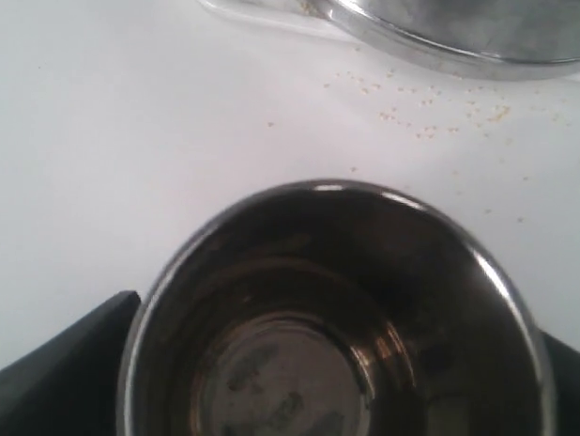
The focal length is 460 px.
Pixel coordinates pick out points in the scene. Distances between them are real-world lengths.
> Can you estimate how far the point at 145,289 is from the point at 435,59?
14.0 cm.
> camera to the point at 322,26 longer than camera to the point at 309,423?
Yes.
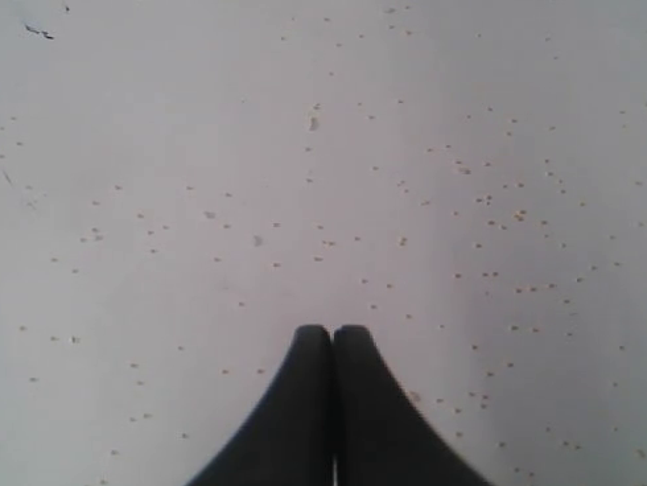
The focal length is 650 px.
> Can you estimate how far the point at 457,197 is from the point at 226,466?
23.0 cm.
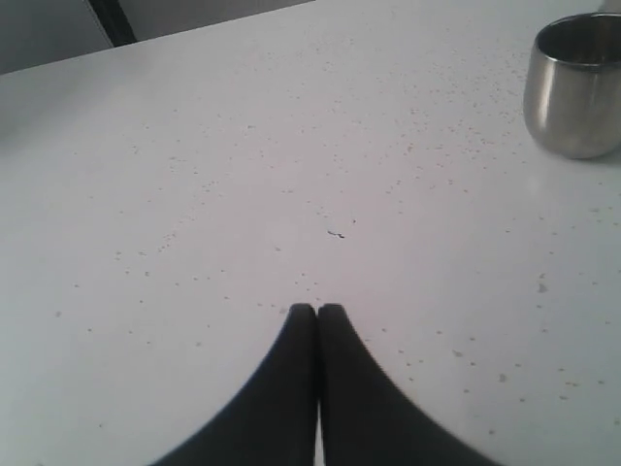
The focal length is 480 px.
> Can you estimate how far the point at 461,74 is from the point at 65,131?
43.3 cm.
